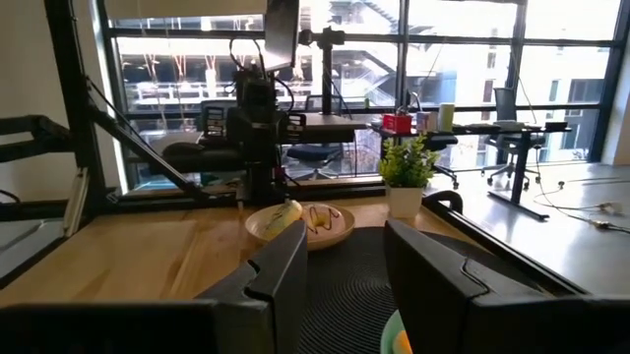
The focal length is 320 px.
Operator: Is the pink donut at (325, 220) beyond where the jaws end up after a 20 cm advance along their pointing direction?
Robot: Yes.
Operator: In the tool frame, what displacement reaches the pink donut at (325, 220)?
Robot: Left by 0.3 cm / down by 20.4 cm / forward by 39.0 cm.
